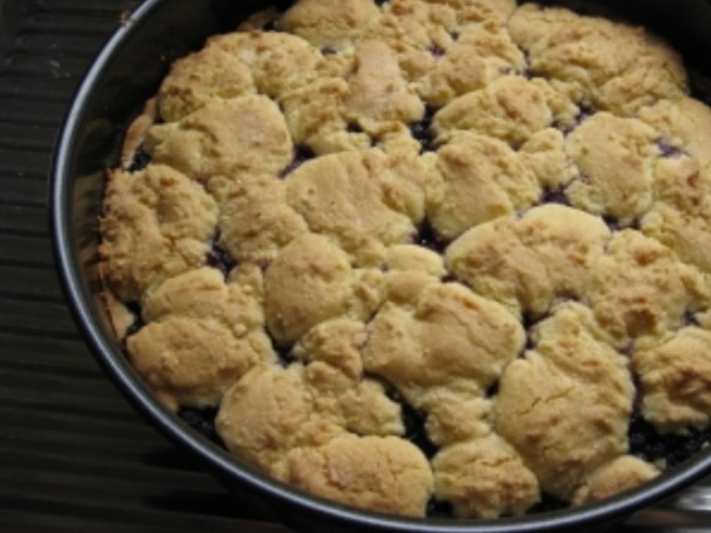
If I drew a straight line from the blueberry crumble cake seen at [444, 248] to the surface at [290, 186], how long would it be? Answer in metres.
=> roughly 0.06 meters
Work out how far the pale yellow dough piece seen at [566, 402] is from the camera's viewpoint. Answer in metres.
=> roughly 0.47 meters
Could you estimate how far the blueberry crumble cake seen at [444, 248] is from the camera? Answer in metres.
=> roughly 0.50 meters
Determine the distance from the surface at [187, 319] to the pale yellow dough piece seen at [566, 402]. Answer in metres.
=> roughly 0.13 meters
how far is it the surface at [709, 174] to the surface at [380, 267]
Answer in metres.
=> roughly 0.13 meters
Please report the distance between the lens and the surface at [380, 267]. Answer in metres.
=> roughly 0.50 meters
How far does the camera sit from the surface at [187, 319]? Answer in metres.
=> roughly 0.49 meters
